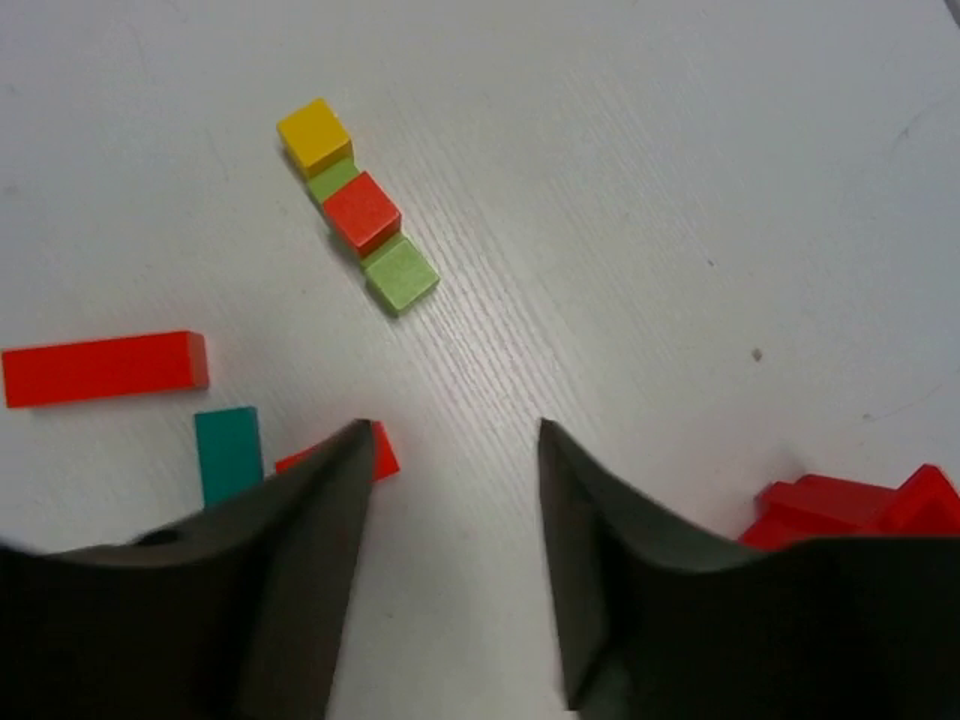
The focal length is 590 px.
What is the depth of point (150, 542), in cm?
7.5
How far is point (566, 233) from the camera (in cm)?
30.3
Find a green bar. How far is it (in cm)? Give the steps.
Position in the image: (228, 434)
Edge pixels: (200, 459), (259, 452)
Apparent size = √((259 − 200)² + (459 − 452)²) = 59 px
Real size ≈ 2.6 cm
Depth = focal length × real size / apparent size = 590 × 2.6 / 59 = 26.0 cm
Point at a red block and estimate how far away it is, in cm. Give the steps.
Position in the image: (144, 363)
Edge pixels: (101, 341), (107, 396)
Apparent size = √((107 − 101)² + (396 − 341)²) = 55 px
Real size ≈ 2.4 cm
Depth = focal length × real size / apparent size = 590 × 2.4 / 55 = 25.7 cm
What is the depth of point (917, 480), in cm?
23.9
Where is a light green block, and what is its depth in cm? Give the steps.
Position in the image: (401, 276)
Edge pixels: (379, 251), (418, 299)
Apparent size = √((418 − 379)² + (299 − 251)²) = 62 px
Real size ≈ 2.8 cm
Depth = focal length × real size / apparent size = 590 × 2.8 / 62 = 26.6 cm
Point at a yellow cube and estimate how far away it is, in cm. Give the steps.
Position in the image: (315, 135)
Edge pixels: (300, 110), (330, 165)
Apparent size = √((330 − 300)² + (165 − 110)²) = 63 px
Real size ≈ 2.7 cm
Depth = focal length × real size / apparent size = 590 × 2.7 / 63 = 25.3 cm
